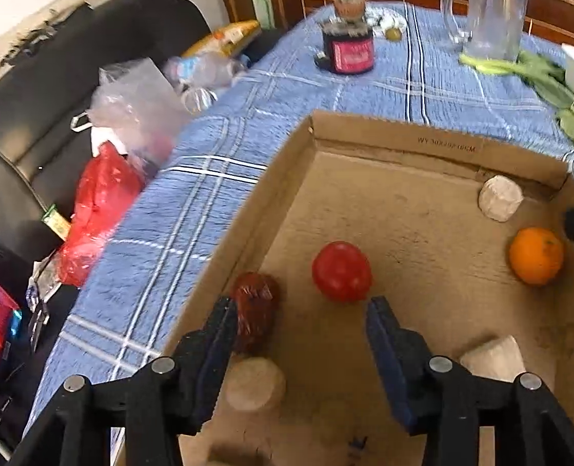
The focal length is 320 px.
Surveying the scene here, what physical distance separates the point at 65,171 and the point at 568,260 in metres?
1.018

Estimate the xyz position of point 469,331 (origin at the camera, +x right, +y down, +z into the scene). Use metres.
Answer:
(0.099, 0.055, 0.145)

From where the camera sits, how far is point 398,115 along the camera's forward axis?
261mm

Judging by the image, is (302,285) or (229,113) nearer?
(302,285)

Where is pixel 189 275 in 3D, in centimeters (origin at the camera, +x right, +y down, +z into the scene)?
(-6.3, 2.8, 19.6)

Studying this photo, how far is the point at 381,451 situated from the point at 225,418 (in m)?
0.080

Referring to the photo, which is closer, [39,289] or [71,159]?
[39,289]

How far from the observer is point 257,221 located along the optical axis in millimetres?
187

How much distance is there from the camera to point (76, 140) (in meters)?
0.738

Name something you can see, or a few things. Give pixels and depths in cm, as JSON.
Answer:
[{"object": "shallow cardboard box", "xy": [407, 139], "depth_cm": 20.2}, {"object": "red tomato", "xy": [341, 271], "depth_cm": 15.4}, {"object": "dark red date", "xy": [255, 311], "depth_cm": 15.4}]

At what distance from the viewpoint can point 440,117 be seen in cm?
25.3

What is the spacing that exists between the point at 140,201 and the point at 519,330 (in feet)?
0.939

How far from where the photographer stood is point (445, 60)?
1.046ft

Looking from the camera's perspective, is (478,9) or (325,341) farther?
(478,9)

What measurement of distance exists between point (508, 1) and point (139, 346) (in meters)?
0.491

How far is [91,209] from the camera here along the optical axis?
0.499 metres

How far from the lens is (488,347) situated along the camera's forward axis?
0.115 m

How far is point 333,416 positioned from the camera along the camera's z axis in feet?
0.443
